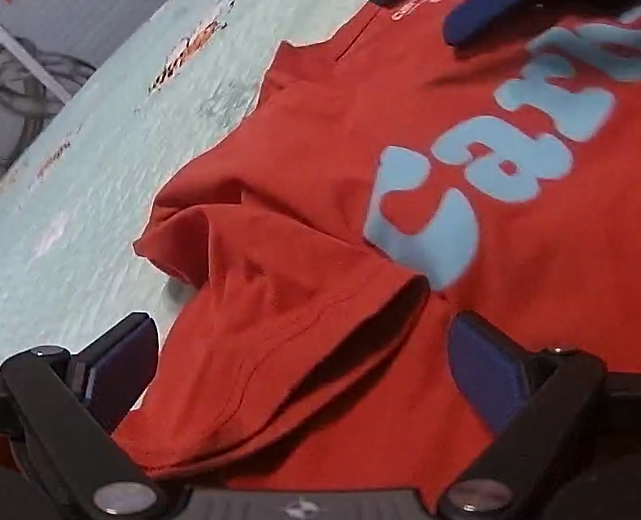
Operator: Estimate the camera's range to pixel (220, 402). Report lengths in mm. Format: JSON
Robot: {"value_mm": 173}
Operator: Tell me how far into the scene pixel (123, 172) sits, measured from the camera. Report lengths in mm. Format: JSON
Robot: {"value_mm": 475}
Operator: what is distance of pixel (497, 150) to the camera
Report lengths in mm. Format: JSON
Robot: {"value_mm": 171}
